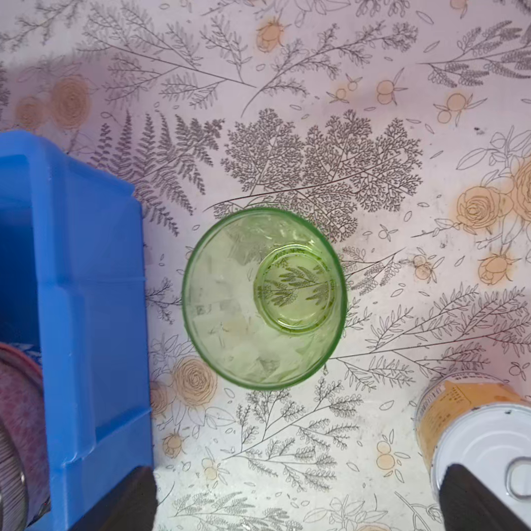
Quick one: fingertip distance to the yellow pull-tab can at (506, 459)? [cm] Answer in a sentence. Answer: The distance separating the yellow pull-tab can at (506, 459) from the fingertips is 14.0cm.
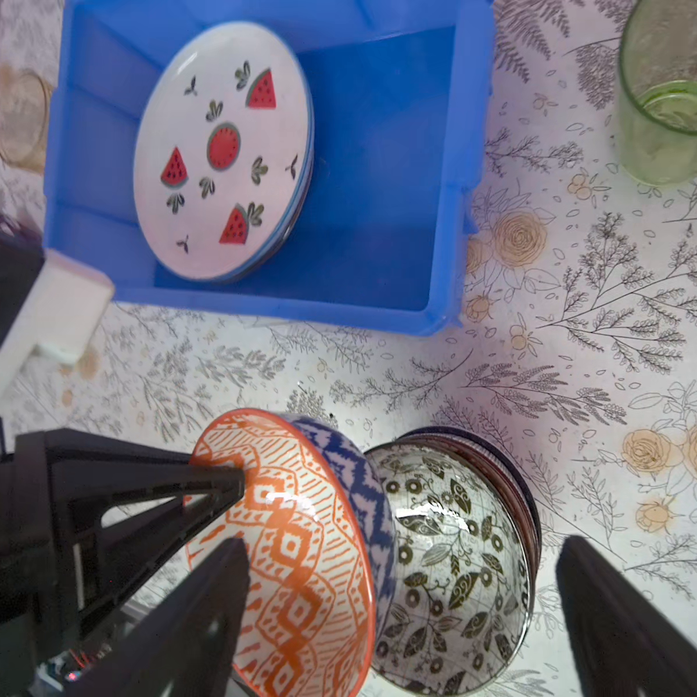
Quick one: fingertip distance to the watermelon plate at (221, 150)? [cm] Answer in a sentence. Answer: The distance separating the watermelon plate from the fingertips is 36.3cm.
